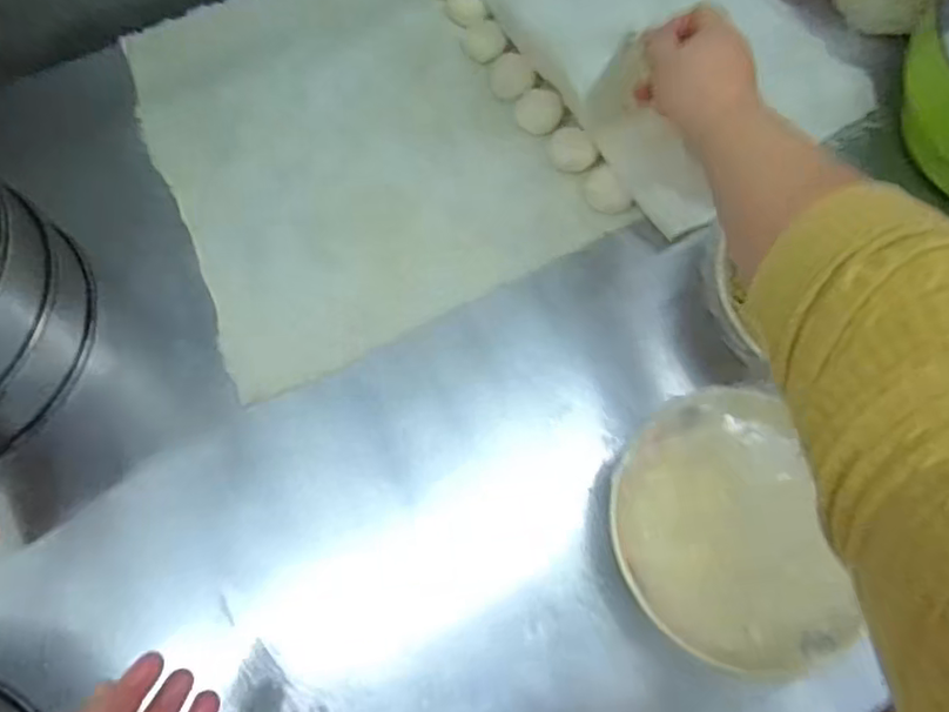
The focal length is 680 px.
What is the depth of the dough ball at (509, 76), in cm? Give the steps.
Edge pixels: (490, 90), (529, 62)
Real size ≈ 4.5 cm
Apparent size = √((529 - 490)² + (90 - 62)²) = 48 px
Distance from the camera = focal length · real size / apparent size = 680 · 4.5 / 48 = 63.8 cm
